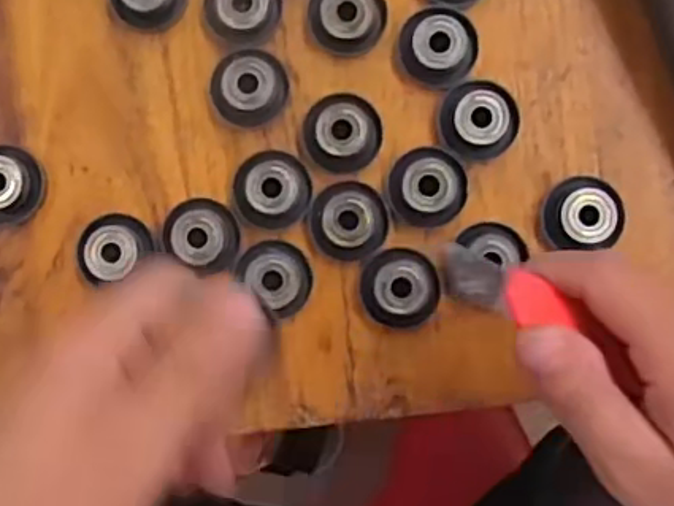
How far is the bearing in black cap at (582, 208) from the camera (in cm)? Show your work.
Opposite edges: (538, 216), (626, 216)
Actual size ~ 3.5 cm
Size in the image = 626 - 538 = 88 px
Focal length ~ 880 px
Distance from the camera = focal length * actual size / size in the image = 880 * 3.5 / 88 = 35.0 cm
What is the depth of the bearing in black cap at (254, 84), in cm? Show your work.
Opposite edges: (210, 88), (289, 88)
Actual size ~ 3.3 cm
Size in the image = 289 - 210 = 79 px
Distance from the camera = focal length * actual size / size in the image = 880 * 3.3 / 79 = 36.8 cm
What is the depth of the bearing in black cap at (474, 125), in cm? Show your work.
Opposite edges: (437, 121), (520, 121)
Actual size ~ 3.4 cm
Size in the image = 520 - 437 = 83 px
Distance from the camera = focal length * actual size / size in the image = 880 * 3.4 / 83 = 36.0 cm
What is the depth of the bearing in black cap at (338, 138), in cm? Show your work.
Opposite edges: (302, 134), (382, 134)
Actual size ~ 3.3 cm
Size in the image = 382 - 302 = 80 px
Distance from the camera = focal length * actual size / size in the image = 880 * 3.3 / 80 = 36.3 cm
